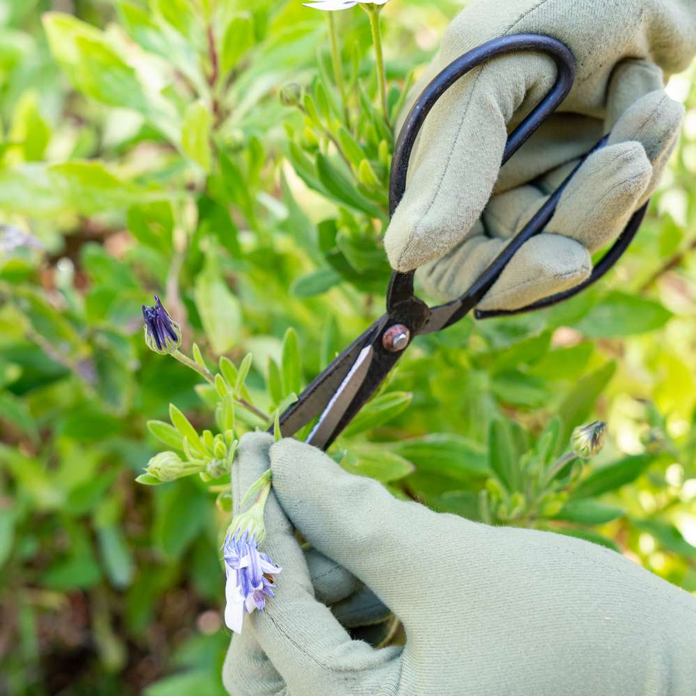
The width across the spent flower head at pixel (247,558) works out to 1.9 centimetres.
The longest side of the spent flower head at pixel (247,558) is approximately 5.0 centimetres.
